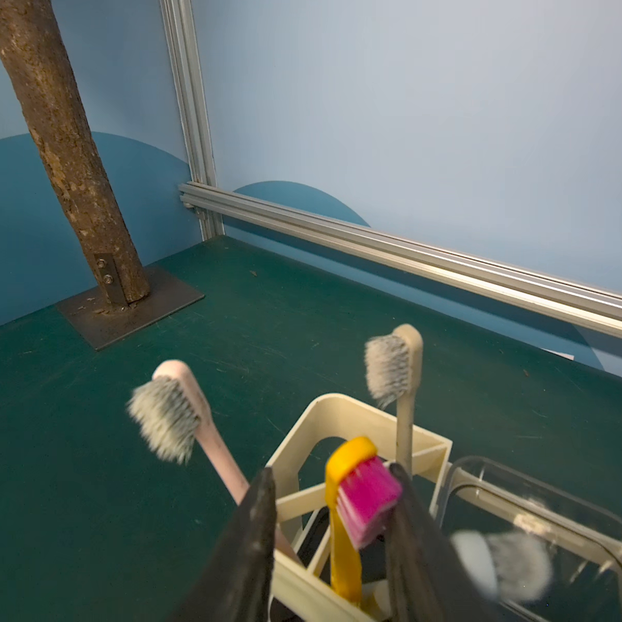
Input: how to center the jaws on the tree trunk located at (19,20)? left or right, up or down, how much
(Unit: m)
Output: left: 0.274m, then up: 0.150m
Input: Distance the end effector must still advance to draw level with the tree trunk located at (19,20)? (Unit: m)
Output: 0.312m
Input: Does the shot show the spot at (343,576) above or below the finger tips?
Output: below
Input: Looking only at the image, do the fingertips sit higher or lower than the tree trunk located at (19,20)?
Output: lower
